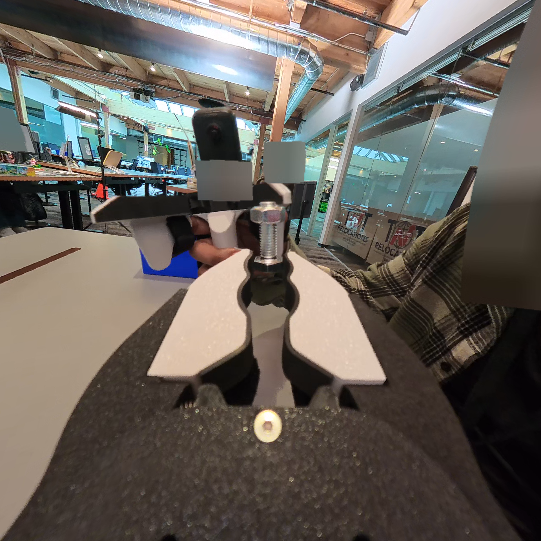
From this vantage point, how far off is the spot at [474, 417] in meters?
approximately 0.25 metres
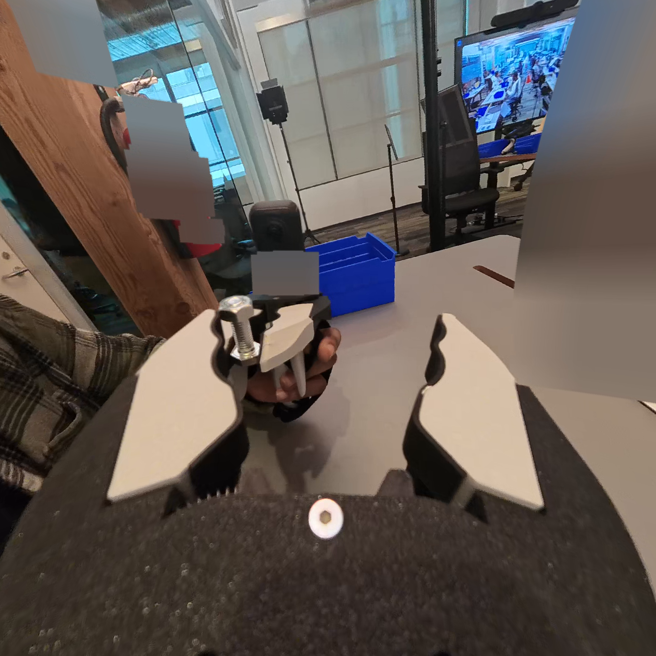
From this vantage point, how far off is the spot at [25, 385] in meters?
approximately 0.30 metres
